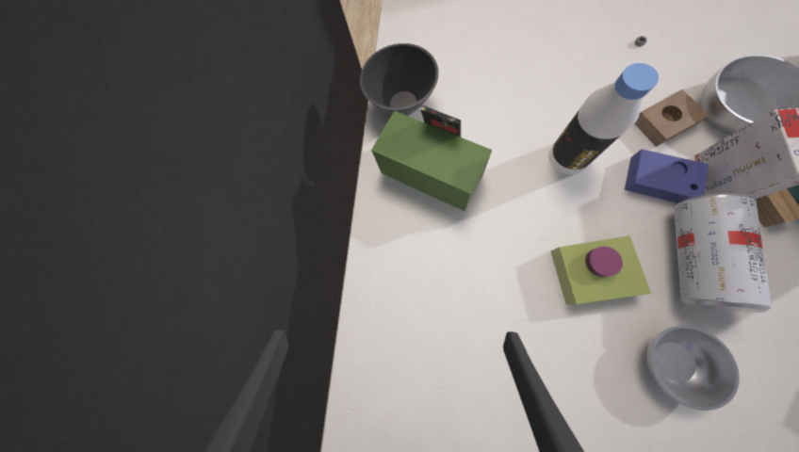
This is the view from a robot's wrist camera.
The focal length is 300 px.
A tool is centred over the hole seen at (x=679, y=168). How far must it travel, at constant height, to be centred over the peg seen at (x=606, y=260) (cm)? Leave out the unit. 16
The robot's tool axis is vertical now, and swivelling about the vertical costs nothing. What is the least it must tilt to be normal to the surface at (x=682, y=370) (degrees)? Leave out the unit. 0
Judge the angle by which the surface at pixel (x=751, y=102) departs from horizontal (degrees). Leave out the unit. 0
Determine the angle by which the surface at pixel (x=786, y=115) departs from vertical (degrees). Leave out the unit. 90
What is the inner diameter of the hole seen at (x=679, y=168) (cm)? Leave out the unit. 2
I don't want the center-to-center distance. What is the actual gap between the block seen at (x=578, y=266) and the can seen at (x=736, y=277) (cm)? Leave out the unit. 3
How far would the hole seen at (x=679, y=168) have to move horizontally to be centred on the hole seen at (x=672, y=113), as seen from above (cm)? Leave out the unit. 8
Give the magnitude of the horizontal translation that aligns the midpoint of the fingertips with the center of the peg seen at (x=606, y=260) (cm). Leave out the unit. 22
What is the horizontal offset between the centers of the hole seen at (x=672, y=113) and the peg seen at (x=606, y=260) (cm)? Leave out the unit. 24
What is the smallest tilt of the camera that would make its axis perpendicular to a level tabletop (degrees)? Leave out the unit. 16
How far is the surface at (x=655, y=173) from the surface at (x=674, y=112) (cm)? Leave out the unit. 11
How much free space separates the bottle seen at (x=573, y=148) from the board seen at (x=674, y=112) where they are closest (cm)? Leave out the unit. 8
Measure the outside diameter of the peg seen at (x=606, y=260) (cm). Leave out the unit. 3
